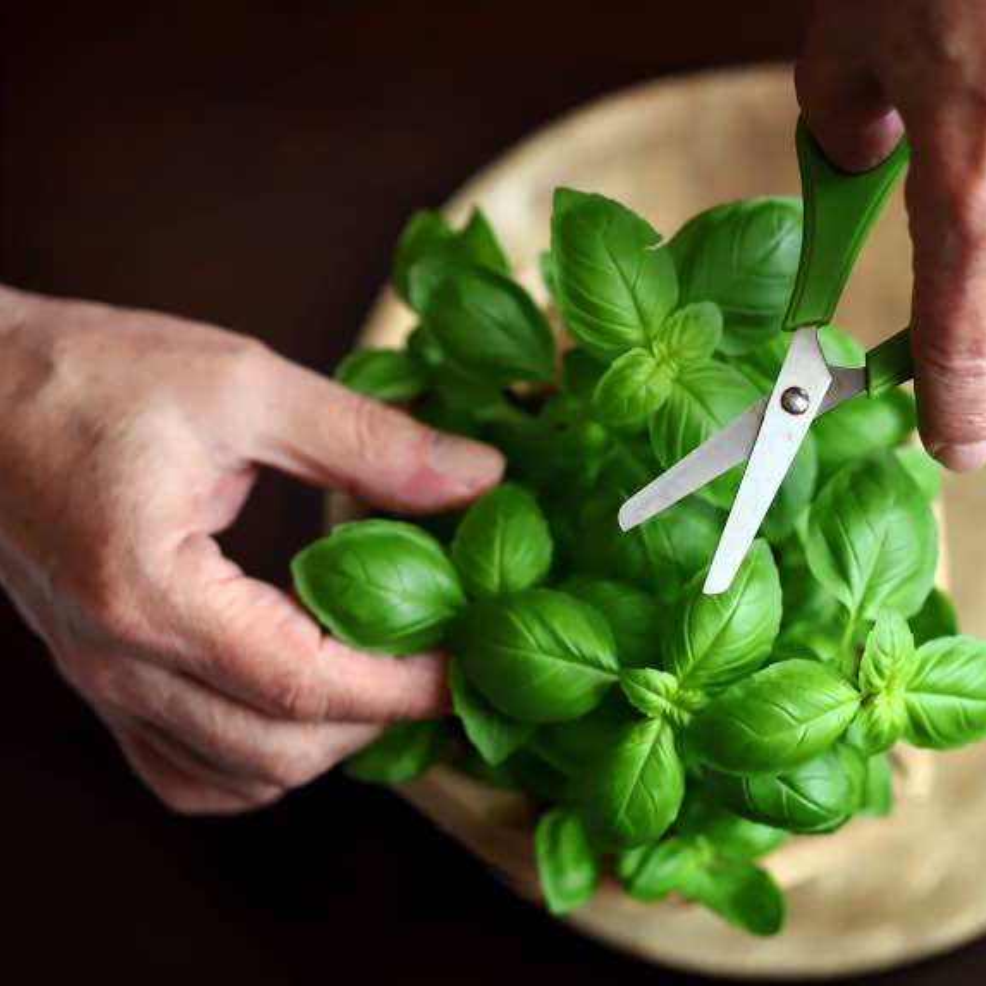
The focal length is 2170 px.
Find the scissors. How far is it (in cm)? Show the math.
Location: (807, 363)
Endpoints: (628, 529), (907, 147)
Span in pixels = √((907 - 628)² + (529 - 147)²) = 473 px
Real span ≈ 11.6 cm
Distance = focal length × real span / span in pixels = 2170 × 11.6 / 473 = 53.2 cm
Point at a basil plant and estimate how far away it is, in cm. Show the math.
Location: (628, 613)
Endpoints: (479, 215), (778, 928)
Span in pixels = √((778 - 479)² + (928 - 215)²) = 773 px
Real span ≈ 19.9 cm
Distance = focal length × real span / span in pixels = 2170 × 19.9 / 773 = 55.9 cm
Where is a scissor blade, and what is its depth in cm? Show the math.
Location: (771, 451)
Endpoints: (713, 592), (816, 334)
Span in pixels = √((816 - 713)² + (592 - 334)²) = 278 px
Real span ≈ 6.9 cm
Distance = focal length × real span / span in pixels = 2170 × 6.9 / 278 = 53.9 cm
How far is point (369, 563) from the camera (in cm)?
56.2
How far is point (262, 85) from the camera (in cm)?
77.3
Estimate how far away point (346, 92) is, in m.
0.77
